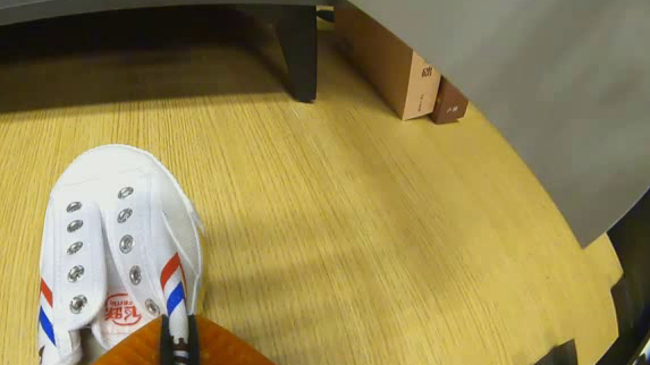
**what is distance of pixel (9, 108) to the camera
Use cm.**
The distance from the camera to pixel (9, 108) is 23.6 centimeters.

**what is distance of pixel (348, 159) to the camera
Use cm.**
The distance from the camera to pixel (348, 159) is 30.2 centimeters.

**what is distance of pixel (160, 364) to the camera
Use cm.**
The distance from the camera to pixel (160, 364) is 9.3 centimeters.

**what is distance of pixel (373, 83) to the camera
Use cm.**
The distance from the camera to pixel (373, 83) is 39.4 centimeters.

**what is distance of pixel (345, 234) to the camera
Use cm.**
The distance from the camera to pixel (345, 234) is 25.1 centimeters.

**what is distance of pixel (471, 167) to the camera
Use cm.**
The distance from the camera to pixel (471, 167) is 34.8 centimeters.

